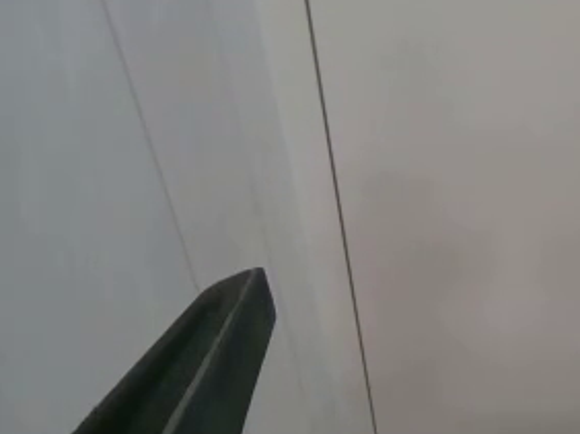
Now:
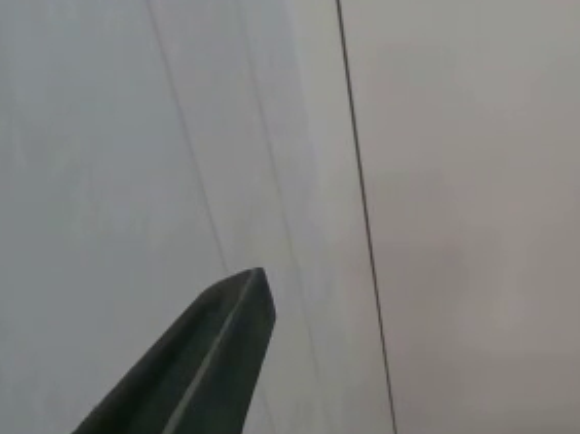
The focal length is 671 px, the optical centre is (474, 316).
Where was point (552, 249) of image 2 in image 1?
[523, 282]
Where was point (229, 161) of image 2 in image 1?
[213, 221]
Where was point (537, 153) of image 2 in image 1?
[506, 195]
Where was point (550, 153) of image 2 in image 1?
[517, 195]
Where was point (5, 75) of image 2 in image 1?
[14, 189]
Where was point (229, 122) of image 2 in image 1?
[213, 185]
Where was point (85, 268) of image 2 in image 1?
[82, 339]
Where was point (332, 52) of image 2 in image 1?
[312, 105]
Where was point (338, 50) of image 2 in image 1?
[318, 104]
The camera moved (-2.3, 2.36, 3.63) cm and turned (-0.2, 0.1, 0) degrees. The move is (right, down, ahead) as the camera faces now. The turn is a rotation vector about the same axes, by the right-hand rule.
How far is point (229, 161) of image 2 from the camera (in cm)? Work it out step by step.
In image 1: (213, 221)
Lens distortion: small
Without the rotation = (213, 221) rotated by (0.2, -0.1, 0) degrees = (212, 219)
Shift in y = 219 - 161 = 58 px
Pixels from centre = 219 - 316 = -97 px
Depth = (focal length * move down - pixels from centre * move ahead) / shift = (671 * 2.36 - (-97) * 3.63) / 58 = (1583.56 - (-352.11)) / 58 = 1935.67 / 58 = 33.4 cm
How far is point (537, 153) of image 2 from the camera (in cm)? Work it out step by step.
In image 1: (506, 195)
Lens distortion: small
Without the rotation = (506, 195) rotated by (0.2, -0.1, 0) degrees = (505, 193)
Shift in y = 193 - 153 = 40 px
Pixels from centre = 193 - 316 = -123 px
Depth = (focal length * move down - pixels from centre * move ahead) / shift = (671 * 2.36 - (-123) * 3.63) / 40 = (1583.56 - (-446.49)) / 40 = 2030.05 / 40 = 50.8 cm
